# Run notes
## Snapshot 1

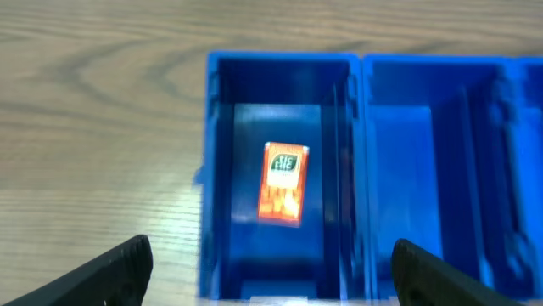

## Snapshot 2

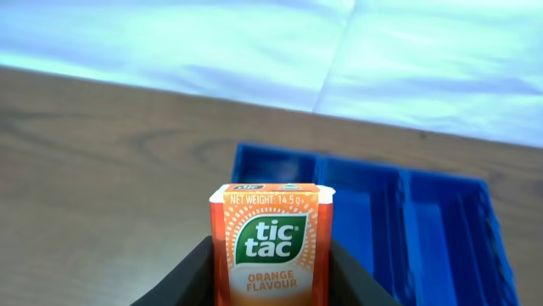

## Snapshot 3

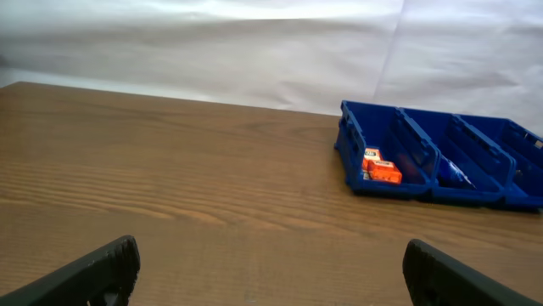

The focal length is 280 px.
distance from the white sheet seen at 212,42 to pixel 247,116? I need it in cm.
16.2 cm
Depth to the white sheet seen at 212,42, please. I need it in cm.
55.4 cm
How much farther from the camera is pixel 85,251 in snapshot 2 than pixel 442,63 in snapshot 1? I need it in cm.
14.4 cm
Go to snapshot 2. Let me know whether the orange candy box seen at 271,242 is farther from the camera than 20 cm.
no
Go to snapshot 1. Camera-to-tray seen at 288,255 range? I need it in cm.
23.3 cm
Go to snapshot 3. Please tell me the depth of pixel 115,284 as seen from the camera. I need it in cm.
8.8 cm
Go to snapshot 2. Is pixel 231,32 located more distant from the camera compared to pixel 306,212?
yes
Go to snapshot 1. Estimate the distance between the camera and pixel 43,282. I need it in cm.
23.0 cm
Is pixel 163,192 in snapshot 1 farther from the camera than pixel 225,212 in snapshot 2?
yes
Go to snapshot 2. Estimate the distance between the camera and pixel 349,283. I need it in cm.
6.5 cm
